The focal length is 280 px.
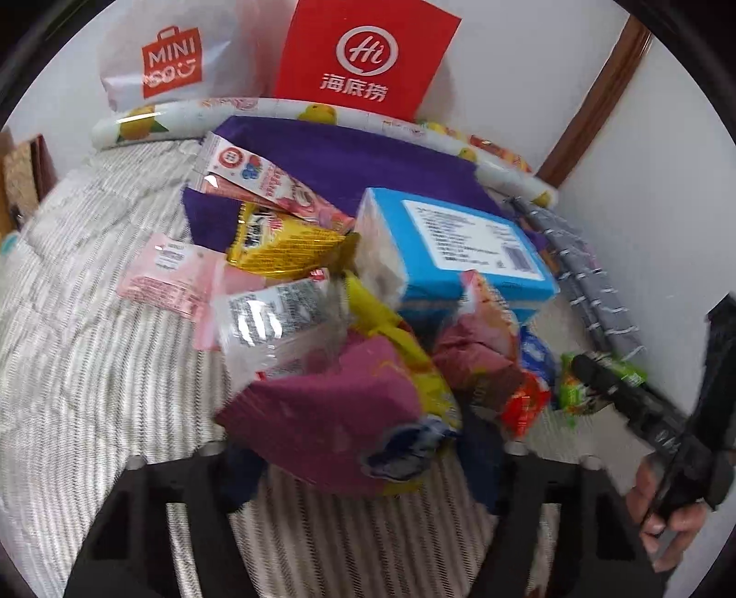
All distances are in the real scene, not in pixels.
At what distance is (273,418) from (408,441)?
0.04 metres

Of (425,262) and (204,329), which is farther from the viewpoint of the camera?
(425,262)

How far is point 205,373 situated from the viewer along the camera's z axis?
131 millimetres

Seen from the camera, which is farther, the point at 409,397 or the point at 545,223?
the point at 545,223

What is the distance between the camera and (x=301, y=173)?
268 millimetres

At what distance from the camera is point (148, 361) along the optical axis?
12.2 cm

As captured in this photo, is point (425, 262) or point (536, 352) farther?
point (536, 352)

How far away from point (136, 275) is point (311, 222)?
0.397 feet

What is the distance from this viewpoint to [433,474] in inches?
5.52

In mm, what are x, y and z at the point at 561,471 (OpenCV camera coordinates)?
(61, 46, 61)

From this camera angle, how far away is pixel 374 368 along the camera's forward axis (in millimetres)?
83

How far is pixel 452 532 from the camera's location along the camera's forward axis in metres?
0.12

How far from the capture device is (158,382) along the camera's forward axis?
11.9 centimetres

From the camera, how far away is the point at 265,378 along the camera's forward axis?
4.78 inches

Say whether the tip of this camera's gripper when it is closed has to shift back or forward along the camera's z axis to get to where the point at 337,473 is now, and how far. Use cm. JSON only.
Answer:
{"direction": "back", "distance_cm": 4.6}

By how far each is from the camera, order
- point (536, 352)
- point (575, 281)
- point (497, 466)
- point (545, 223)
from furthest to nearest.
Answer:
point (545, 223)
point (575, 281)
point (536, 352)
point (497, 466)

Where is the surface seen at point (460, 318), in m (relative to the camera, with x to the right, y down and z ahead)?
(0.049, -0.001, 0.136)

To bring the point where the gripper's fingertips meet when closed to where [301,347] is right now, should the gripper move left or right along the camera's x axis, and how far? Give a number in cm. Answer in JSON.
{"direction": "left", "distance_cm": 2.8}

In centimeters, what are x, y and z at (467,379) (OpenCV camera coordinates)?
(4.4, 2.5, 11.2)

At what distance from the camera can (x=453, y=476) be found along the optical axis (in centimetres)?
14.3

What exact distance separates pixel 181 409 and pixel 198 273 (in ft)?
0.26

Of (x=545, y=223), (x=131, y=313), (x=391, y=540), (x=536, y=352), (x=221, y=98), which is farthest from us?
(x=545, y=223)

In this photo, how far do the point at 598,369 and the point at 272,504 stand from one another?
21.0 cm

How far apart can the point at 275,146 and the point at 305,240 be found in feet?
0.77

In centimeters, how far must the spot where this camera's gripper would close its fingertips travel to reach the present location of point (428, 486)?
7.0

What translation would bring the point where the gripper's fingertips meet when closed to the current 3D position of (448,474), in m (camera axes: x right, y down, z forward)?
(0.050, 0.055, 0.012)

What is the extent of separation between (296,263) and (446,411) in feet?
0.34
